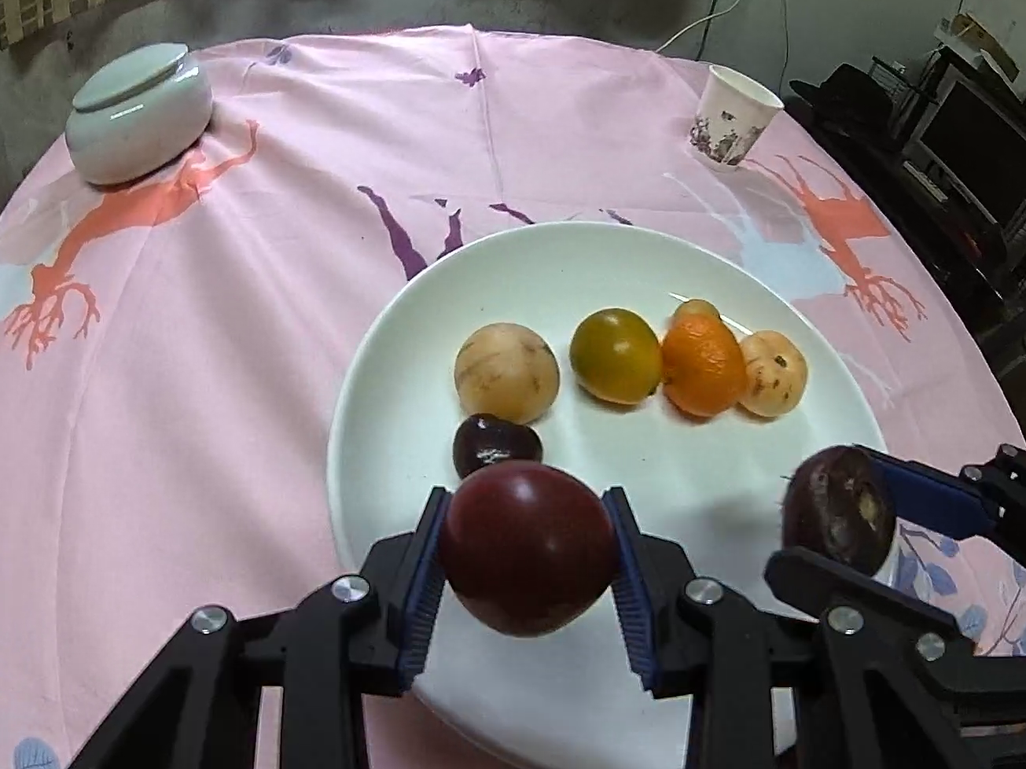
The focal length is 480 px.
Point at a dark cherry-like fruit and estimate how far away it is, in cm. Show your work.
Pixel: (494, 447)
Opposite edges: (452, 451), (534, 432)
Size in the image = sqrt((534 - 452)**2 + (451 - 432)**2) = 84 px
Actual size ~ 3.1 cm
Depth = focal length * actual size / size in the image = 480 * 3.1 / 84 = 17.7 cm
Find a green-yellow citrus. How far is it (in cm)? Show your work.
Pixel: (616, 357)
Opposite edges: (613, 307), (618, 405)
Size in the image = sqrt((618 - 613)**2 + (405 - 307)**2) = 98 px
Actual size ~ 4.1 cm
Depth = focal length * actual size / size in the image = 480 * 4.1 / 98 = 20.1 cm
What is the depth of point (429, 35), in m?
0.441
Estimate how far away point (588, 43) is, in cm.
50.0
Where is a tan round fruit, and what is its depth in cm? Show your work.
Pixel: (506, 373)
Opposite edges: (454, 363), (559, 380)
Size in the image = sqrt((559 - 454)**2 + (380 - 363)**2) = 106 px
Actual size ~ 4.1 cm
Depth = focal length * actual size / size in the image = 480 * 4.1 / 106 = 18.6 cm
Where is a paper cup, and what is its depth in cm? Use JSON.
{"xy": [734, 117], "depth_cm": 33.4}
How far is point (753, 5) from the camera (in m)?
0.825
